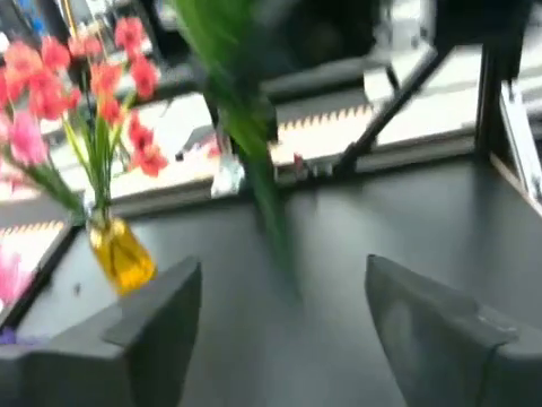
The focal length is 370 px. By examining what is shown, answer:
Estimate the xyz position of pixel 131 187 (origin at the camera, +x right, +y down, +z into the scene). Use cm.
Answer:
(-28.1, -3.3, 72.2)

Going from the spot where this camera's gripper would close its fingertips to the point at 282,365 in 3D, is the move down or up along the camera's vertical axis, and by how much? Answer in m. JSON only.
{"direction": "down", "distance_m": 0.143}

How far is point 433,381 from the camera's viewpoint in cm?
7.4

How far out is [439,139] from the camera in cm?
60.2

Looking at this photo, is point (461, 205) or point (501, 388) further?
point (461, 205)

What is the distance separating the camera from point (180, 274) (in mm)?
88

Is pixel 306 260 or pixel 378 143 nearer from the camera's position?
pixel 306 260

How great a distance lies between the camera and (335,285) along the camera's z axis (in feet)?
1.423

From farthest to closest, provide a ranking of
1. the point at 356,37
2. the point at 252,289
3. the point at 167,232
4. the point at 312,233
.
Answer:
the point at 167,232, the point at 312,233, the point at 252,289, the point at 356,37

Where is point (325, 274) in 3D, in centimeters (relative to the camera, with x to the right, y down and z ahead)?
(6.6, 8.6, 45.0)

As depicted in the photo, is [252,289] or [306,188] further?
[306,188]

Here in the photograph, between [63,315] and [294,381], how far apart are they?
0.345 m

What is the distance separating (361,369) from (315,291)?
0.106 meters

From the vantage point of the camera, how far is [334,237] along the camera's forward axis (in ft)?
1.631

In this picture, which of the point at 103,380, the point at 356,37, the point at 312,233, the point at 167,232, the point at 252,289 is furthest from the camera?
the point at 167,232

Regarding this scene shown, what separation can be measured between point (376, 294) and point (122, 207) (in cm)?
65.2

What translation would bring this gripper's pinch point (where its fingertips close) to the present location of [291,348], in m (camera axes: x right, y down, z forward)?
(0.017, 0.131, 0.270)

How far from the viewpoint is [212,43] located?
13.1 cm

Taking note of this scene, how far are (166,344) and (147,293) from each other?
0.012 meters

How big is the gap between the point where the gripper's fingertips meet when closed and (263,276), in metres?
0.369

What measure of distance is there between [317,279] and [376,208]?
5.81 inches

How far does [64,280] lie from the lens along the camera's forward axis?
1.828 ft

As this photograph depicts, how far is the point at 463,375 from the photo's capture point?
0.065m

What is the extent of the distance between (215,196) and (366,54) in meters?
0.484

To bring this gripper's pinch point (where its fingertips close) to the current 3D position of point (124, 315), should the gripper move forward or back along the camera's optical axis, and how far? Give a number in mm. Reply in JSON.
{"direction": "back", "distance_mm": 44}

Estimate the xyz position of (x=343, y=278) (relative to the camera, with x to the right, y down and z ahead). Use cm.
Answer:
(8.6, 8.9, 43.9)

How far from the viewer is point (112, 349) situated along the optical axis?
0.054 metres
